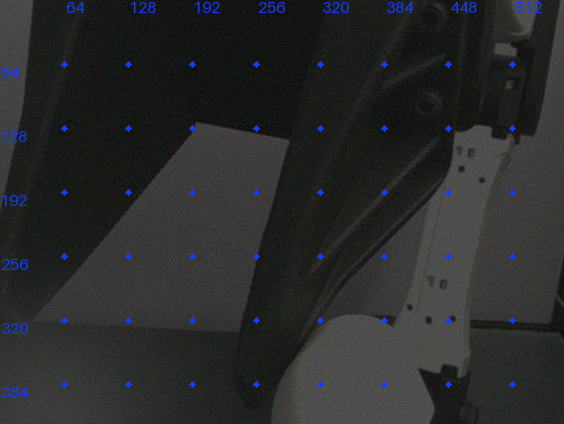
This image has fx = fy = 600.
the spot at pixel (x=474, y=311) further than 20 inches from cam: Yes.
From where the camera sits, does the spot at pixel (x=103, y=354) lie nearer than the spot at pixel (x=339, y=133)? No.
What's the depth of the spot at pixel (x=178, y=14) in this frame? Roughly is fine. Roughly 6 inches.
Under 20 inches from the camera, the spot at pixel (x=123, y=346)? No.
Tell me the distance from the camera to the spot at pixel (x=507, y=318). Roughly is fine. Roughly 32 inches.
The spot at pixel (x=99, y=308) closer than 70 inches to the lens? Yes.
